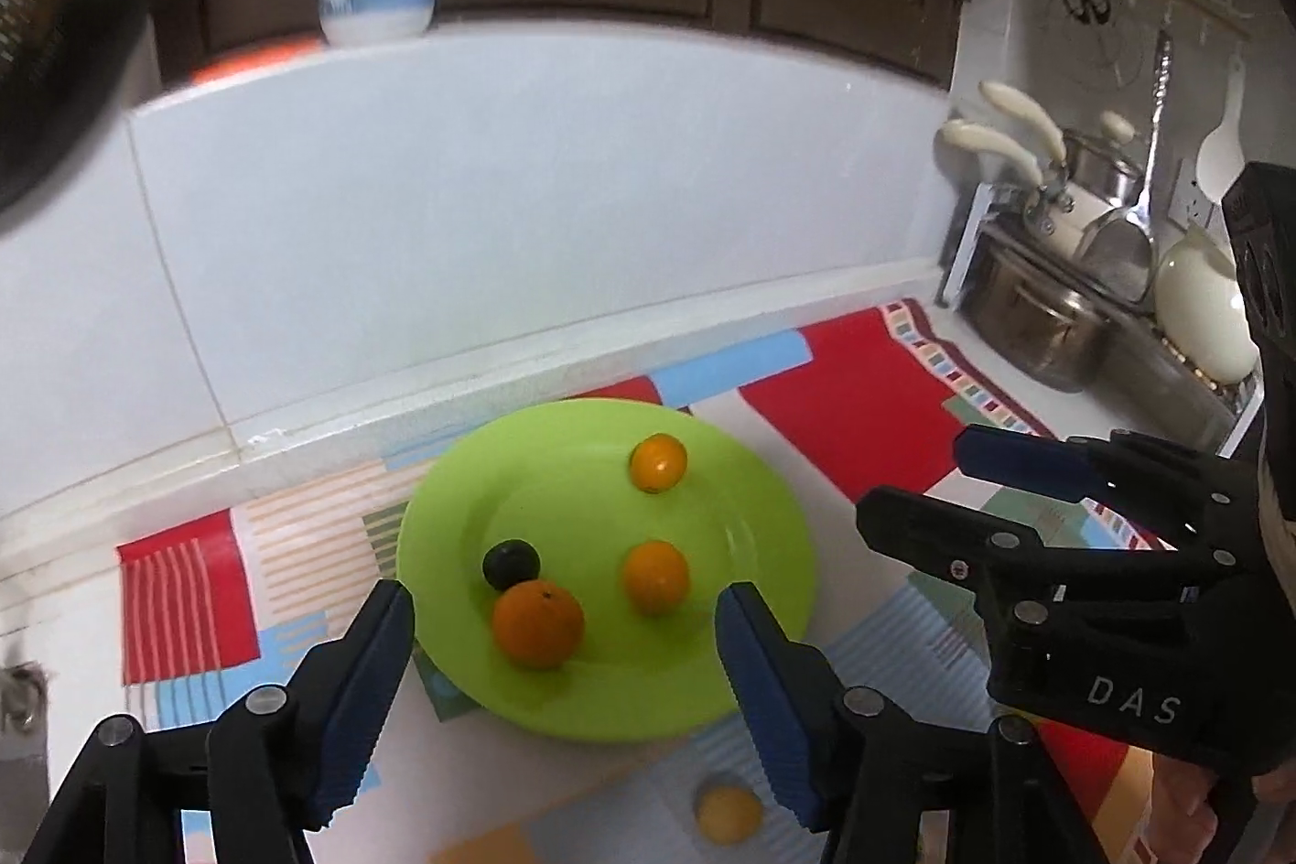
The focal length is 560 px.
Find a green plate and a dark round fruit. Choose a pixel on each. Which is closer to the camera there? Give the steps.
Green plate: at (543, 475), depth ≈ 33.0 cm
Dark round fruit: at (513, 562), depth ≈ 26.4 cm
Comparison: 26.4 < 33.0
Answer: dark round fruit
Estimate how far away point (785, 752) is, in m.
0.073
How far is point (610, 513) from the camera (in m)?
0.313
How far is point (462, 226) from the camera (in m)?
0.280
